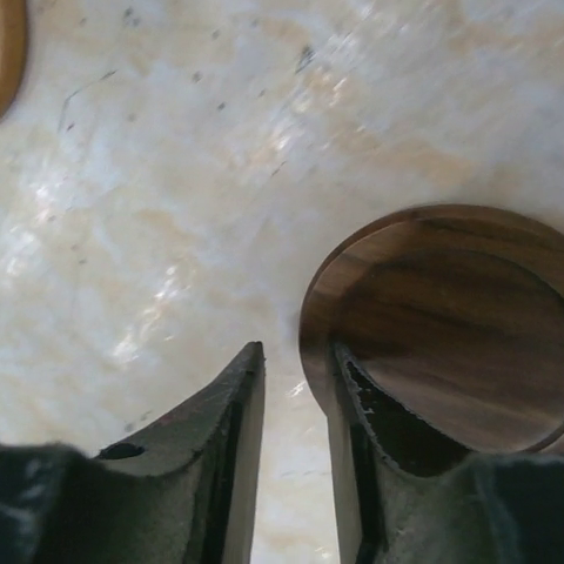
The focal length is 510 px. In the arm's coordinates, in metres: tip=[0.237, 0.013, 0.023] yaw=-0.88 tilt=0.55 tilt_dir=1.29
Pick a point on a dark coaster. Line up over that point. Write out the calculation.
Dark coaster: at (485, 323)
Spot straight below the gripper: (304, 340)
Gap right in the image ≈ 0.050 m
Gap up in the image ≈ 0.015 m
Image right, in the arm's axes = (cos(yaw), sin(yaw)) = (cos(-0.88), sin(-0.88)) = (0.637, -0.771)
Image up, in the arm's axes = (-sin(yaw), cos(yaw)) = (0.771, 0.637)
Move = gap right * image right + gap up * image up = 0.050 * (0.637, -0.771) + 0.015 * (0.771, 0.637) = (0.043, -0.029) m
Target = tip + move = (0.237, 0.013) + (0.043, -0.029) = (0.280, -0.016) m
Distance to move = sqrt(0.043^2 + (-0.029)^2) = 0.052 m
Lined up to begin with (within 0.02 m)? 0.052 >= 0.02, so no
